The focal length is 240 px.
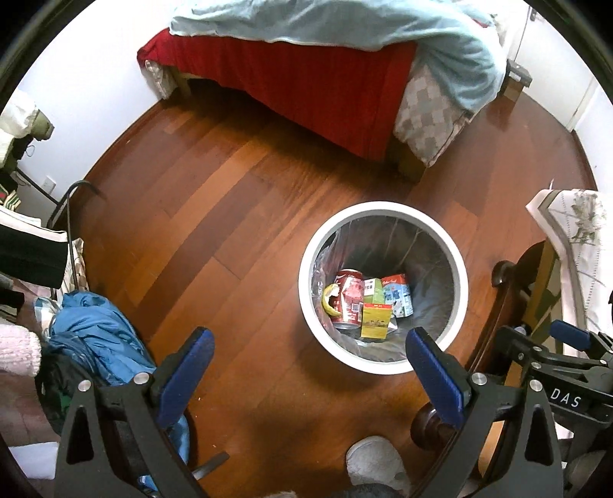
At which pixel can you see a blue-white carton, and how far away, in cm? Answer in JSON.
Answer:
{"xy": [399, 301], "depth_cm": 43.6}

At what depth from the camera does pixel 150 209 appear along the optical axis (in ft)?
2.39

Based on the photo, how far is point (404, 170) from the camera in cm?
65.5

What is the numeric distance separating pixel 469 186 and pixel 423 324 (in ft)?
1.96

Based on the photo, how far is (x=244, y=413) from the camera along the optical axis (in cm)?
47.9

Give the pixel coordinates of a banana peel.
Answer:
(326, 306)

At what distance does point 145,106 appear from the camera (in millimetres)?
933

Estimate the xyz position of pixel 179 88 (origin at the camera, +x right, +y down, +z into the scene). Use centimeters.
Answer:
(-79.1, -105.4, 98.8)

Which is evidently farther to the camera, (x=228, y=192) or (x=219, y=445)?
(x=228, y=192)

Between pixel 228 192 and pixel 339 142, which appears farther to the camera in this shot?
pixel 228 192

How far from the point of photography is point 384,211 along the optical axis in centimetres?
34.4

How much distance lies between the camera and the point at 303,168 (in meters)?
0.72

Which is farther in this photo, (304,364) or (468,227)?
(468,227)

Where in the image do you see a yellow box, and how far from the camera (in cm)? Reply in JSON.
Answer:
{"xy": [376, 321], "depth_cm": 43.7}

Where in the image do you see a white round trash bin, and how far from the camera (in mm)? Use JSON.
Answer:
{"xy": [458, 264], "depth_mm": 297}

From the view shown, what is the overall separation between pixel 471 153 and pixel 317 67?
0.69 m

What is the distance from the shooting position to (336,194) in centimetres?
67.1

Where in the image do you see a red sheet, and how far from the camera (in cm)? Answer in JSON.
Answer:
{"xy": [299, 73], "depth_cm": 48.5}

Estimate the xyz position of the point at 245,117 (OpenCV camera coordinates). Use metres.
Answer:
(-0.275, -0.616, 0.853)

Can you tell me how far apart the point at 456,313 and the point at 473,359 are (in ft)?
1.12

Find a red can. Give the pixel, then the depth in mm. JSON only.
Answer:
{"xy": [349, 303], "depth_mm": 433}

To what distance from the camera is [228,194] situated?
708 millimetres

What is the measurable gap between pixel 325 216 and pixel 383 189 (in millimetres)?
201
